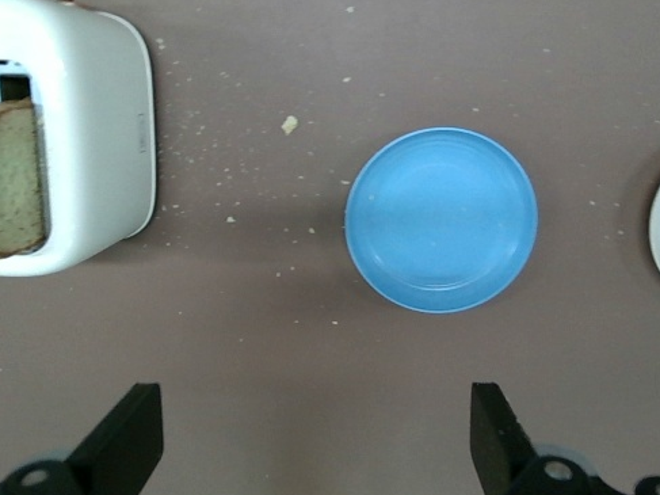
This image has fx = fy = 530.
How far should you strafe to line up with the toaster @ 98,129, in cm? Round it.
left 20 centimetres
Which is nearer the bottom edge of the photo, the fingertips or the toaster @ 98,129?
the fingertips
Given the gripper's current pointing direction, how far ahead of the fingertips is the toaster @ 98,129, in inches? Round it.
11 inches
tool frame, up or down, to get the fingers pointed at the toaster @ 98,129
up
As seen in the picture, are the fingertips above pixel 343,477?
yes
